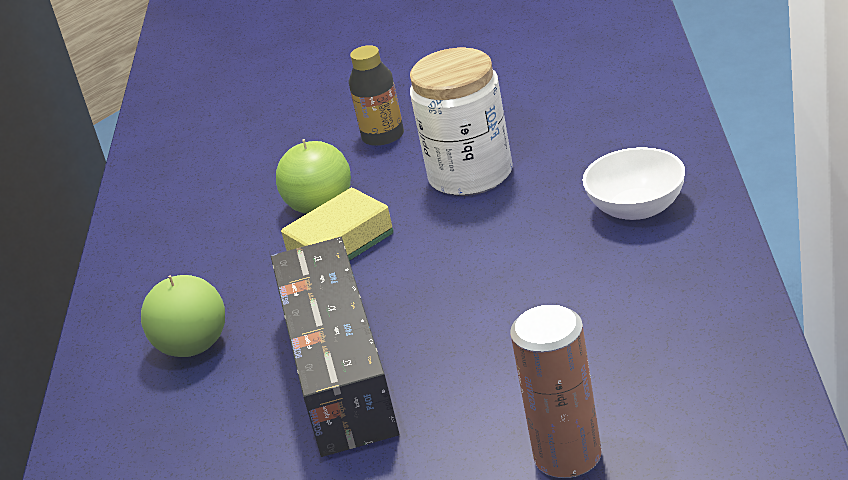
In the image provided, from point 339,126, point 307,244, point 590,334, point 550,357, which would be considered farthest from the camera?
point 339,126

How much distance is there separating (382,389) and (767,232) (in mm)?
1905

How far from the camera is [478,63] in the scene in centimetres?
147.6

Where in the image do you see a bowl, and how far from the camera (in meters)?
(634,182), 1.473 meters

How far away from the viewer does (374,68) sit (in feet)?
5.225

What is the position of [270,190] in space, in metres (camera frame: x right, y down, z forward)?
(-0.161, -0.052, 1.596)

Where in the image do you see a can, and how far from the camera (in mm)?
[556, 390], 1115 mm

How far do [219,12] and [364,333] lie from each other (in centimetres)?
84.9

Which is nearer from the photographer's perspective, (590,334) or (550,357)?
(550,357)

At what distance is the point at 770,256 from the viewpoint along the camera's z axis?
1352mm

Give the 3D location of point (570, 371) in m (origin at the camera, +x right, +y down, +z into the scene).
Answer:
(0.107, 0.096, 1.109)

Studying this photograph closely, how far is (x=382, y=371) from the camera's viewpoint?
1210 mm

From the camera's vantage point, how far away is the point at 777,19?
12.055ft

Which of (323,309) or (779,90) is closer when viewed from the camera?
(323,309)

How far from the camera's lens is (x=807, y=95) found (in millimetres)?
2140

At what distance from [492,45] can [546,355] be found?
745 mm

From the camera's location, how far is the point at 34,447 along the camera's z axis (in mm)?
1316

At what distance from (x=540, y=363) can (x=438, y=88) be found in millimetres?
427

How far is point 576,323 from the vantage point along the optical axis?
3.635 feet
